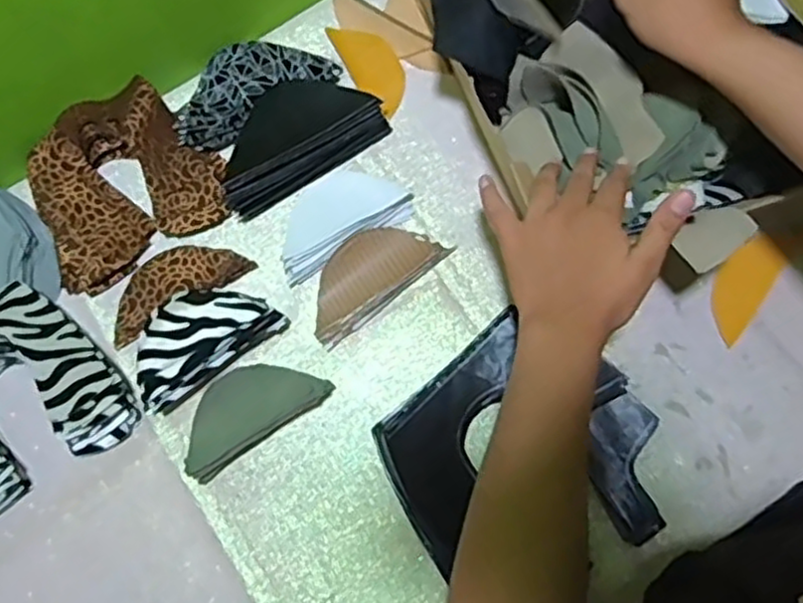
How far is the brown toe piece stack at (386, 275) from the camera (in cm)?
59.2
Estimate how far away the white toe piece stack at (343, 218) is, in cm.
60.3
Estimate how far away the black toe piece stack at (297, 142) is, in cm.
61.0
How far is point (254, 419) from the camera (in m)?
0.535
